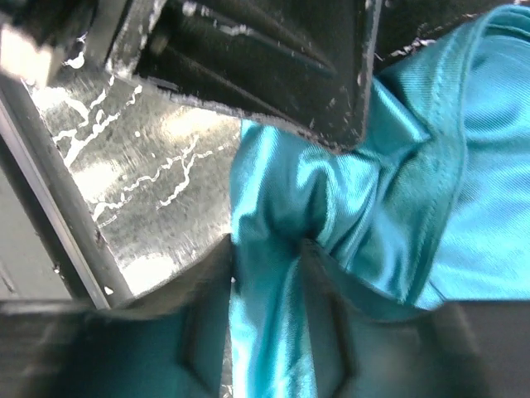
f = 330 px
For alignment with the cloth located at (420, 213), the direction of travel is right.
